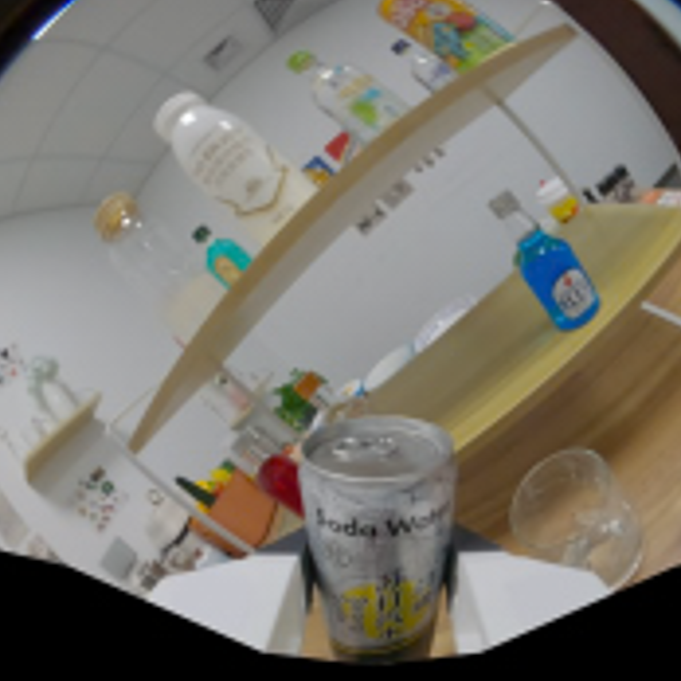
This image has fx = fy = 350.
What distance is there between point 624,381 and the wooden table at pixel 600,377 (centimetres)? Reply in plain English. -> Looks like 3.7 cm.
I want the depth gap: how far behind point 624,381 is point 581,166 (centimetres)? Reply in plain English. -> Just about 127.9 cm.
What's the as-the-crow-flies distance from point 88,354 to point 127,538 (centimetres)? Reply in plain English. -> About 71.4 cm, straight-line.
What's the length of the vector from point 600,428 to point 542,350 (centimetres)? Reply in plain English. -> About 16.8 cm apart.
